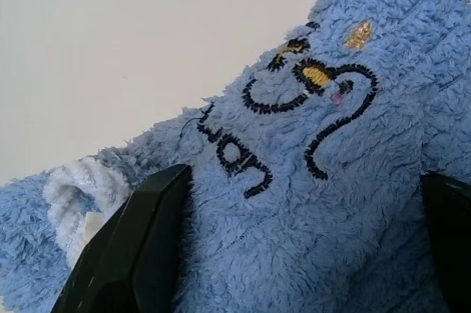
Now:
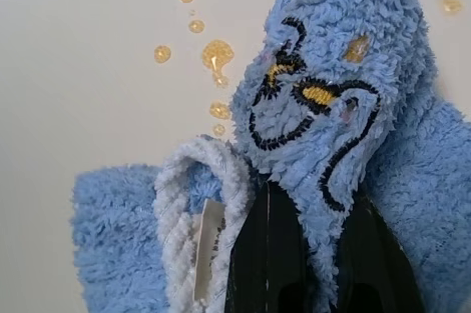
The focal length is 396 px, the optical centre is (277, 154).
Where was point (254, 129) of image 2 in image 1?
moved
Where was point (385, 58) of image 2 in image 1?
moved
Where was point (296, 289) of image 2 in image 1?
on the gripper
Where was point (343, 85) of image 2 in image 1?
moved
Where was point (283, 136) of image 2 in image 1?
moved
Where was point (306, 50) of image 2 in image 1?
moved
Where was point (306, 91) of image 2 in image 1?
moved
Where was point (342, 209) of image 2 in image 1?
moved
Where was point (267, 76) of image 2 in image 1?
moved
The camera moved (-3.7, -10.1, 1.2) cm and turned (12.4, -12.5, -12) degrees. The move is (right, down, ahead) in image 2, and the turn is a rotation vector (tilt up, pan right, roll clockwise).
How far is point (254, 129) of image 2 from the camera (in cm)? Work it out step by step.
Match in image 1: it moved, so can't triangulate
Depth ≈ 10.3 cm
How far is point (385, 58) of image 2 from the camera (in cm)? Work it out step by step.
Match in image 1: it moved, so can't triangulate
Depth ≈ 10.1 cm
